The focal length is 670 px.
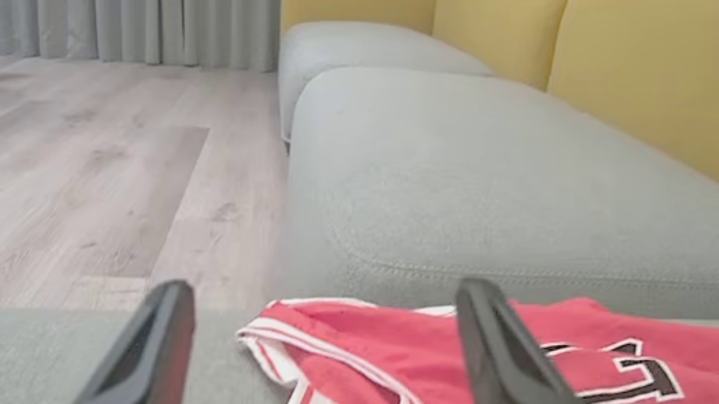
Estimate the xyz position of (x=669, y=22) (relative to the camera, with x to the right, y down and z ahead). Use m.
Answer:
(0.523, -0.303, 1.182)

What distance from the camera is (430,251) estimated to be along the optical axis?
603 mm

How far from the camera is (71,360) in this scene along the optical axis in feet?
1.093

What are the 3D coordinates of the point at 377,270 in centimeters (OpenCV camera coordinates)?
(1.5, 6.1, 59.0)

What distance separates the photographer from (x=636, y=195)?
2.446 feet

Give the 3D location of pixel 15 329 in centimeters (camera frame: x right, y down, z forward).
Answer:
(-19.6, 7.2, 36.5)

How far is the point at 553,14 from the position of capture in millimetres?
1652

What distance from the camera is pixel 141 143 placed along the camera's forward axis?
2.072 m

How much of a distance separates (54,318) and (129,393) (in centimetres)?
35.0

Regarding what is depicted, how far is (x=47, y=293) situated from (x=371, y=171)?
0.686 meters

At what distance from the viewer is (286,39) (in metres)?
2.596

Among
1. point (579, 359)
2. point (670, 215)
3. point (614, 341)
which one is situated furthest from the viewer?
point (670, 215)

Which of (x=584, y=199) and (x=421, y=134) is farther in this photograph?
(x=421, y=134)

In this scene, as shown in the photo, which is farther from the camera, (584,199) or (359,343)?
(584,199)

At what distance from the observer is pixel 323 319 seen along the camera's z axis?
0.390m

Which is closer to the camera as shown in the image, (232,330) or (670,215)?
(232,330)

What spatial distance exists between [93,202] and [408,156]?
1011mm

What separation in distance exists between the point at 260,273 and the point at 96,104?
157.4cm

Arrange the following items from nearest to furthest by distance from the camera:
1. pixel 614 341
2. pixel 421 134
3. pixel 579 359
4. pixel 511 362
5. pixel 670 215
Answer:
1. pixel 511 362
2. pixel 579 359
3. pixel 614 341
4. pixel 670 215
5. pixel 421 134

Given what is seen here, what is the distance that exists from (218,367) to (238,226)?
1191 millimetres

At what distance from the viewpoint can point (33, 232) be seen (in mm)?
1365

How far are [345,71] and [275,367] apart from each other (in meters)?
1.194

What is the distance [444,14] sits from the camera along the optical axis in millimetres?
2598
